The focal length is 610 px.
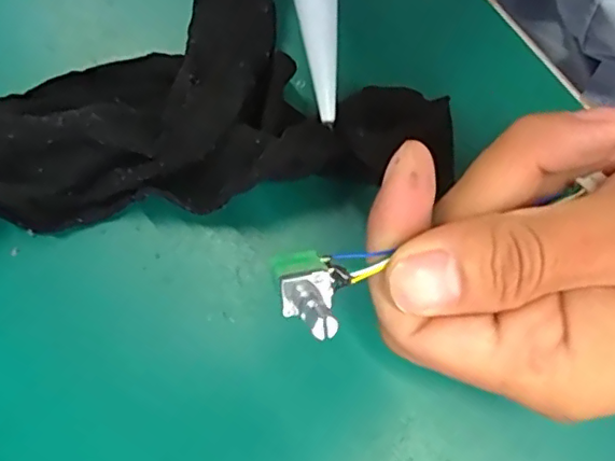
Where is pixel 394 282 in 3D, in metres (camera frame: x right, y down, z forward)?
(0.021, 0.013, 0.144)

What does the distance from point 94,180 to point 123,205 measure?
1.4 centimetres

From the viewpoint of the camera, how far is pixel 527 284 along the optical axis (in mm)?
142

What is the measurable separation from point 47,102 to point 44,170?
37 mm

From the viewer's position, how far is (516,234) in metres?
0.142

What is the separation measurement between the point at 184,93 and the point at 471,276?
0.407 feet

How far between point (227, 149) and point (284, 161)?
0.98 inches

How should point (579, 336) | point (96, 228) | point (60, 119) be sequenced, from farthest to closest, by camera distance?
point (96, 228), point (60, 119), point (579, 336)

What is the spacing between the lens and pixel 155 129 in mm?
210

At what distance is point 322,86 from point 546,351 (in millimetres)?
83

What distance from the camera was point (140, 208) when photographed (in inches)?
9.13

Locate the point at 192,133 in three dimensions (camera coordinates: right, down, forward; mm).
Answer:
(-38, -33, 212)

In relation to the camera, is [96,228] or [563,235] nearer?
[563,235]

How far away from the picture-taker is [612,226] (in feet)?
0.446

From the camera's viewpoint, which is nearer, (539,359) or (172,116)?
(539,359)

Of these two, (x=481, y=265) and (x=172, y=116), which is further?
(x=172, y=116)

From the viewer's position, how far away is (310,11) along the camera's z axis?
5.67 inches

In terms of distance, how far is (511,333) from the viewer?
14.5 cm

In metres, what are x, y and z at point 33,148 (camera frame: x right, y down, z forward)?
(-0.091, -0.027, 0.215)

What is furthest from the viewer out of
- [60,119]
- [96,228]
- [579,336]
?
[96,228]

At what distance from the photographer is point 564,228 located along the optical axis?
14.1 centimetres

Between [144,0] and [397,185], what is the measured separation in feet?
2.320

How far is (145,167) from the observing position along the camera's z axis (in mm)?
213
